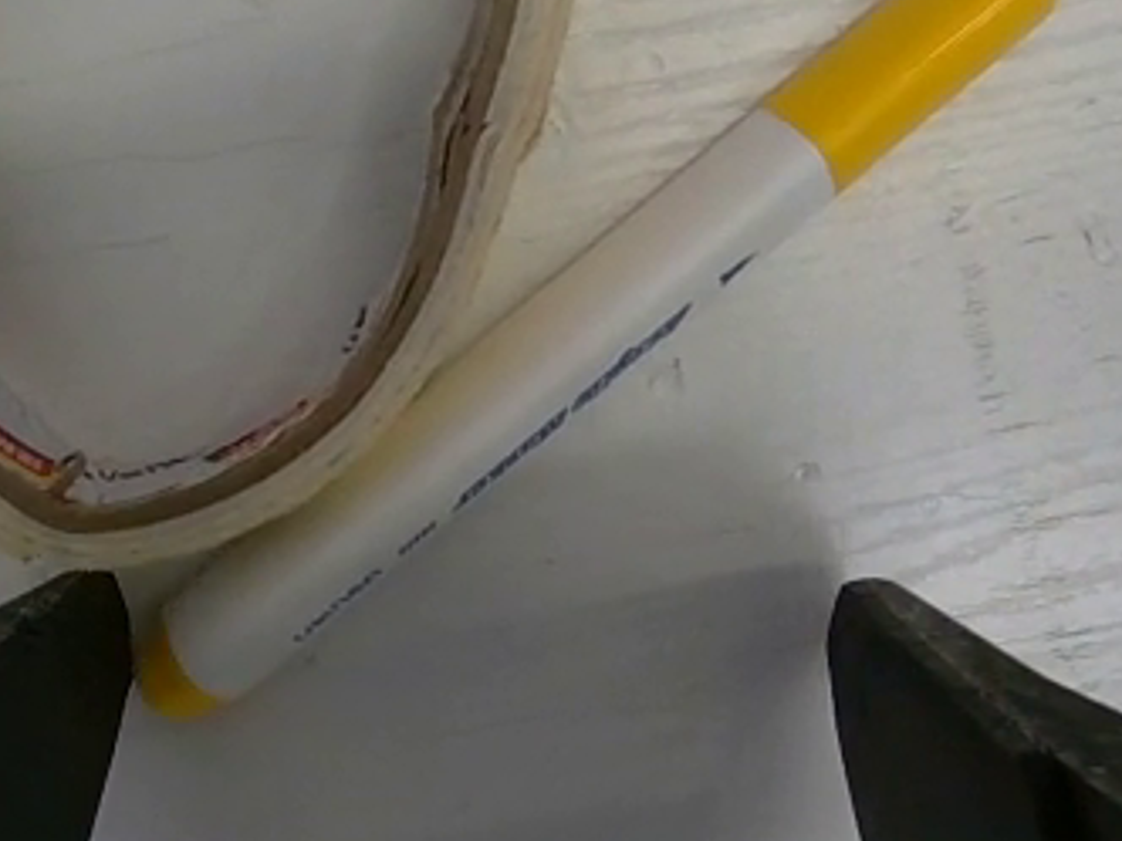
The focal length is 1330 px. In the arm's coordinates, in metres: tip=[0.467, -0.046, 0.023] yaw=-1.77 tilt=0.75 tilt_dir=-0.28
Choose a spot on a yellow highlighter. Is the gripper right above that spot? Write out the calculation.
Yellow highlighter: pixel (566, 346)
Spot straight below the gripper: (473, 599)
Error right in the image: about 0.009 m
Error up in the image: about 0.029 m
Image right, in the arm's axes = (cos(yaw), sin(yaw)) = (cos(-1.77), sin(-1.77)) = (-0.198, -0.980)
Image up, in the arm's axes = (-sin(yaw), cos(yaw)) = (0.980, -0.198)
Move = error right * image right + error up * image up = 0.009 * (-0.198, -0.980) + 0.029 * (0.980, -0.198) = (0.027, -0.015) m
New position = tip + move = (0.467, -0.046) + (0.027, -0.015) = (0.494, -0.061) m
Length of the move = sqrt(0.027^2 + (-0.015)^2) = 0.031 m
Lined up (within 0.02 m)? 0.031 >= 0.02, so no
